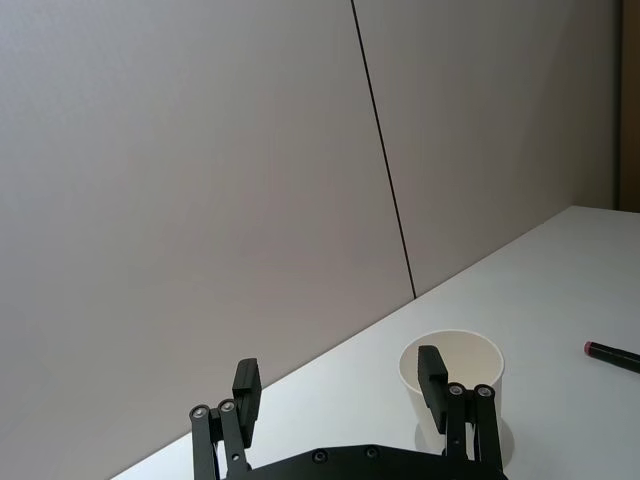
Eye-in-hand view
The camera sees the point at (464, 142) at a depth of 0.610 m.
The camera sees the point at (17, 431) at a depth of 0.405 m.
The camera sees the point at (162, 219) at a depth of 0.435 m.
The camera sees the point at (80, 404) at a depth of 0.430 m.
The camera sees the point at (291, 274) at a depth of 0.523 m.
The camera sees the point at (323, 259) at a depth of 0.541 m.
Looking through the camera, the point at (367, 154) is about 0.541 m away.
